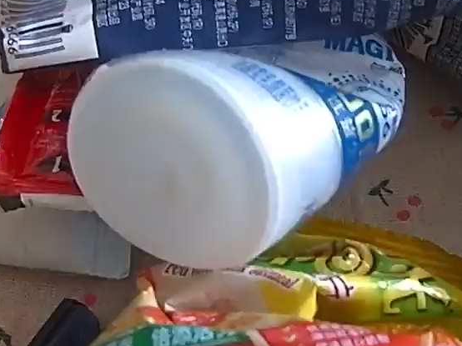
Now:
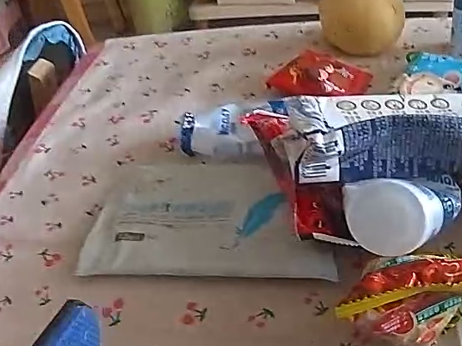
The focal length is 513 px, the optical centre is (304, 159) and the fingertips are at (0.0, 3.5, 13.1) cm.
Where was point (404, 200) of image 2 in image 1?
[209, 125]
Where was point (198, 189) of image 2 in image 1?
out of view
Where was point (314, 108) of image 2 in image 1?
out of view
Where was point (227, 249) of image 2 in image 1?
out of view
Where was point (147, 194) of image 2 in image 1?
out of view
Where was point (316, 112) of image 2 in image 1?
out of view
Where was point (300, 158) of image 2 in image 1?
out of view
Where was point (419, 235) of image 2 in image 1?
[261, 218]
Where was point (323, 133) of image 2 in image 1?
out of view
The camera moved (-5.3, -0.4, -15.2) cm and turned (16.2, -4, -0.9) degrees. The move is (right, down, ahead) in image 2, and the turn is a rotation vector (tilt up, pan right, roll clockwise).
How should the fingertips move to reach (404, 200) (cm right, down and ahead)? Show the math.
Match in image 1: (209, 125)
Lens distortion: small
Corrected for the turn = (209, 125) rotated by (-16.2, 4, 0.9) degrees = (244, 270)
Disparity in x = 244 - 404 = -160 px
Pixels from centre = 244 - 304 = -60 px
Depth = (focal length * move right - pixels from centre * move ahead) / disparity = (513 * (-5.3) - (-60) * (-15.2)) / (-160) = (-2718.9 - 912) / (-160) = -3630.9 / (-160) = 22.7 cm
Right of the camera = (x - centre x) * depth / focal length = (404 - 304) * 22.7 / 513 = 4.4 cm
Down from the camera = (y - centre y) * depth / focal length = (200 - 159) * 22.7 / 513 = 1.8 cm
From the fingertips = (right, down, depth) - fingertips = (4.4, 1.8, 22.7) - (0.0, 3.5, 13.1) = (4.4, -1.7, 9.6) cm
Between the fingers? no
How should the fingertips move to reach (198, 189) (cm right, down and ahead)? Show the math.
Match in image 1: out of view, so can't triangulate
Depth ≈ 30.6 cm
Right of the camera = (x - centre x) * depth / focal length = (198 - 304) * 30.6 / 513 = -6.3 cm
Down from the camera = (y - centre y) * depth / focal length = (189 - 159) * 30.6 / 513 = 1.8 cm
From the fingertips = (right, down, depth) - fingertips = (-6.3, 1.8, 30.6) - (0.0, 3.5, 13.1) = (-6.3, -1.7, 17.5) cm
Between the fingers? no
